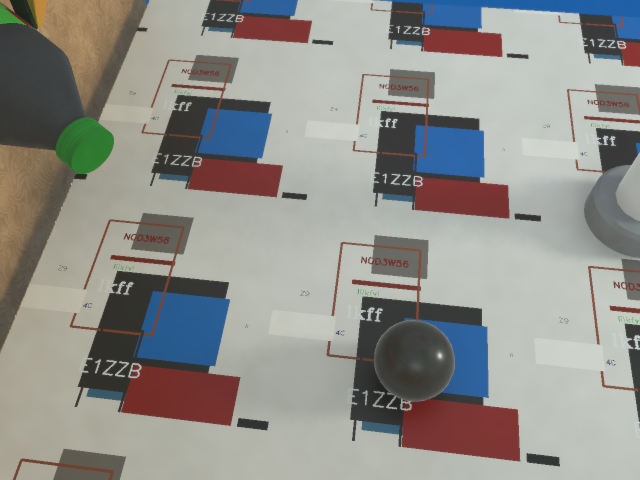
### Estimate the ball's real width, not how big it looks in the image.
6.3 centimetres

### Range to the ball?
48.5 centimetres

